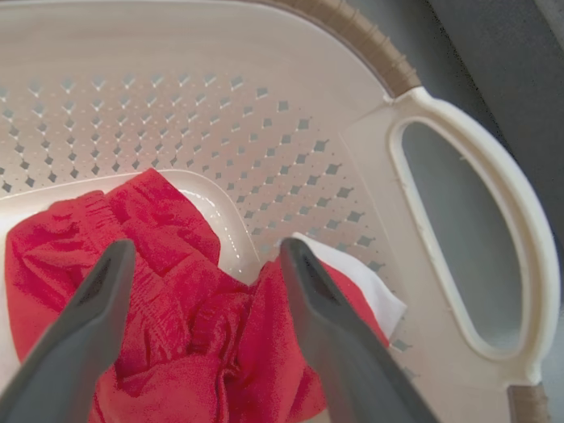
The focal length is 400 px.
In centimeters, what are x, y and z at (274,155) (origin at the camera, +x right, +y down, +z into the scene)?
(-0.4, -2.9, 20.9)

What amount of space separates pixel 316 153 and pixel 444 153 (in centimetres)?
25.3

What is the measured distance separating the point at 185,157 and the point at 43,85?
96 mm

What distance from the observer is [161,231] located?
206 mm

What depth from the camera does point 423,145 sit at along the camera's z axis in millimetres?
393

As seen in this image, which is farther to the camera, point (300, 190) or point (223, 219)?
point (223, 219)

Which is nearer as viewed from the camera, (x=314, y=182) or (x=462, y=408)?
(x=462, y=408)

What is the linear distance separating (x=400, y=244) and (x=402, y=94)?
6.2 centimetres

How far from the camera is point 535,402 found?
137 millimetres

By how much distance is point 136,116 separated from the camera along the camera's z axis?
19.3 cm

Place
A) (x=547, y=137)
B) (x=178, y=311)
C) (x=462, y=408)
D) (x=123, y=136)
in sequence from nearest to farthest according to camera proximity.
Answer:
(x=462, y=408), (x=178, y=311), (x=123, y=136), (x=547, y=137)

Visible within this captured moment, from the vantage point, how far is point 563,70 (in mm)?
292

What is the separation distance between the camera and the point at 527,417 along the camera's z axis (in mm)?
138

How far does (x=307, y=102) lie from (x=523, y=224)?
0.095 meters

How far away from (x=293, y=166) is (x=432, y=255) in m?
0.077

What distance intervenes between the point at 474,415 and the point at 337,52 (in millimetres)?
147

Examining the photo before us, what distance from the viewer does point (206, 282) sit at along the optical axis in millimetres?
204

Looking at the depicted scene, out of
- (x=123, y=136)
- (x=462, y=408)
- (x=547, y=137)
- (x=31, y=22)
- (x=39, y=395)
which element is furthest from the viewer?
(x=547, y=137)

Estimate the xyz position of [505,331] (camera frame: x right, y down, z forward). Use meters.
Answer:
(0.202, 0.110, 0.385)

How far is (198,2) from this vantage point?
0.144 metres

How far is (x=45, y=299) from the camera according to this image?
0.553 feet

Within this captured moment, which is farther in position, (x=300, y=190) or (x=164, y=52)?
(x=300, y=190)

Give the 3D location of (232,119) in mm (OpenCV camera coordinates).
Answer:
(-25, -48, 204)
